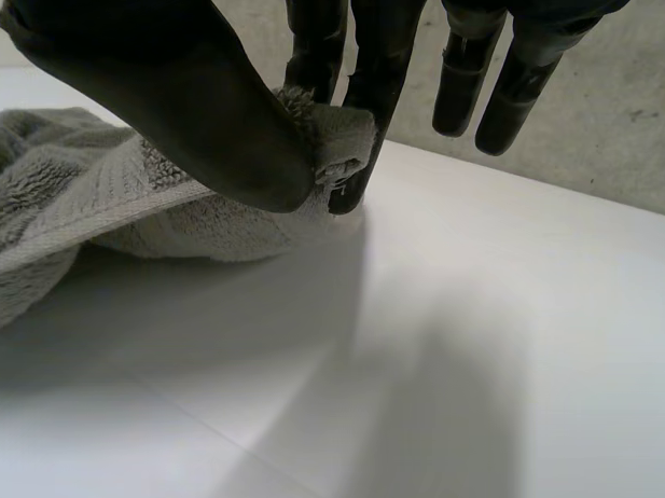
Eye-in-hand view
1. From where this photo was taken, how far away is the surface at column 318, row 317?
0.25 m
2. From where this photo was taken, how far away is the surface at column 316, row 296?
0.27 m
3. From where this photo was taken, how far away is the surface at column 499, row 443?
0.19 m
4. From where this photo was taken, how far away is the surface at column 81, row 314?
0.23 m
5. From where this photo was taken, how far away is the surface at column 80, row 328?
0.22 m
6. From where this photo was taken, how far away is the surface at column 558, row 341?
0.26 m
